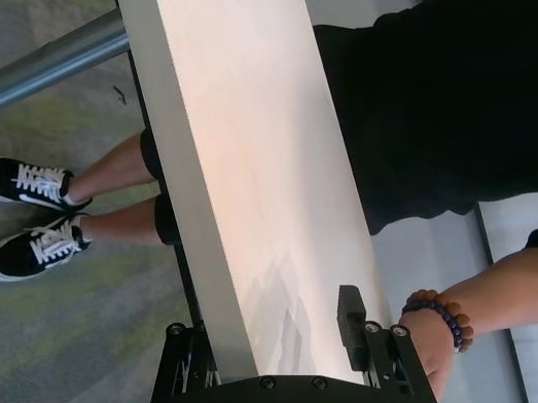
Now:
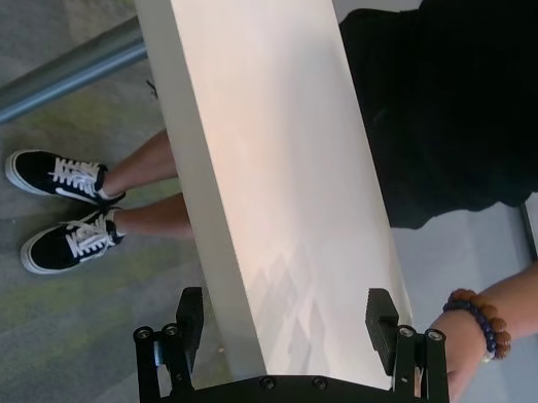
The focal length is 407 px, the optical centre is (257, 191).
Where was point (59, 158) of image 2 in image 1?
[22, 165]
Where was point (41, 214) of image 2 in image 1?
[4, 221]
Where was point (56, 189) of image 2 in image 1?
[19, 196]
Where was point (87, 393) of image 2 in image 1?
[54, 400]
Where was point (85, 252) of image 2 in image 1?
[51, 258]
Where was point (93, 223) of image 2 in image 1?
[58, 229]
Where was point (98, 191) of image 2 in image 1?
[63, 197]
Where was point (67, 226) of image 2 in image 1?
[31, 233]
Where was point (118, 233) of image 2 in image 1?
[85, 239]
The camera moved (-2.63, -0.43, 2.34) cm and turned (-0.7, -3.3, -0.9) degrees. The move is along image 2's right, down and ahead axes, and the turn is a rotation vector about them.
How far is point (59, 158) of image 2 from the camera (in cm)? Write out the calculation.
In image 1: (22, 165)
Lens distortion: small
Corrected for the turn = (22, 165) rotated by (0.7, 3.3, 0.9) degrees = (53, 157)
Shift in x = 53 - 59 = -6 px, too small to triangulate
Estimated depth ≈ 93.8 cm
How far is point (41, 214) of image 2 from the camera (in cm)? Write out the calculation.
In image 1: (4, 221)
Lens distortion: small
Corrected for the turn = (4, 221) rotated by (0.7, 3.3, 0.9) degrees = (35, 211)
Shift in x = 35 - 41 = -6 px, too small to triangulate
Estimated depth ≈ 93.6 cm
